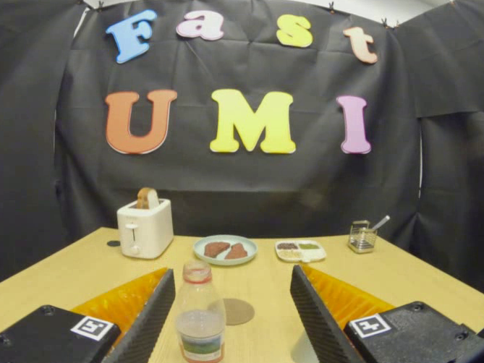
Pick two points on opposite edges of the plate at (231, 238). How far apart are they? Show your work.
Actual size ≈ 19.6 cm
Edge pixels: (193, 250), (257, 250)
Apparent size = 257 - 193 = 64 px
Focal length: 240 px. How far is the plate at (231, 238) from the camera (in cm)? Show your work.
Depth = focal length × actual size / apparent size = 240 × 19.6 / 64 = 73.5 cm
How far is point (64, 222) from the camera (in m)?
0.888
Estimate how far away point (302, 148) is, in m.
0.943
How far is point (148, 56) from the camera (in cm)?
91.4
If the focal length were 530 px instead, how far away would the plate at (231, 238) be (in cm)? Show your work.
Depth = focal length × actual size / apparent size = 530 × 19.6 / 64 = 162.3 cm
